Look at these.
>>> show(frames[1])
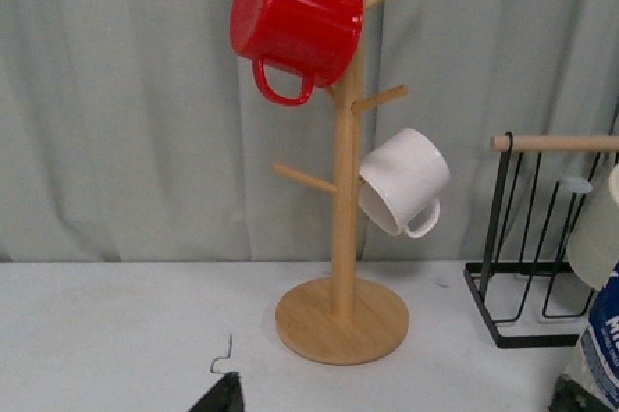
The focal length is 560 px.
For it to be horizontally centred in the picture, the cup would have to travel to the left.
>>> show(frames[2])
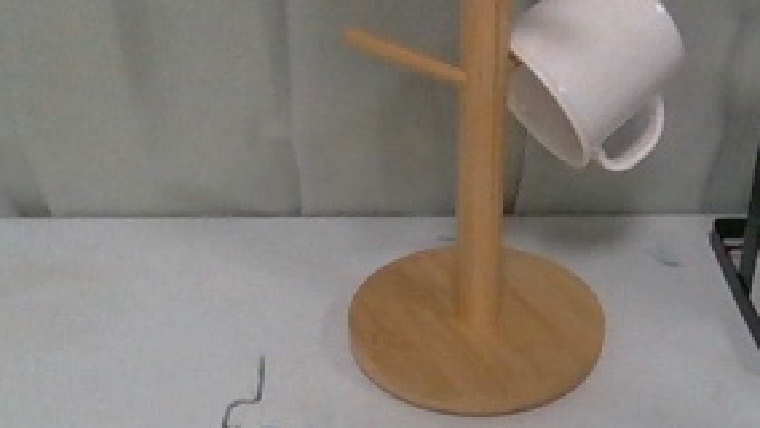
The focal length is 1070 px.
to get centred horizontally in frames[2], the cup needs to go left.
